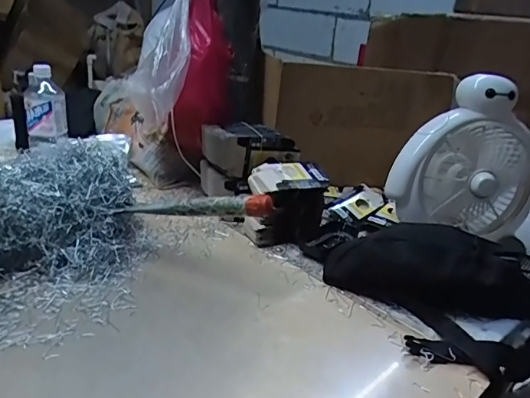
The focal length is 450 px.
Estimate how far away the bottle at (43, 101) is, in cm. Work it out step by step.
Edge pixels: (41, 63), (47, 139)
Actual size ≈ 15.2 cm
Apparent size = √((47 - 41)² + (139 - 63)²) = 76 px
Distance = focal length × actual size / apparent size = 450 × 15.2 / 76 = 90.0 cm
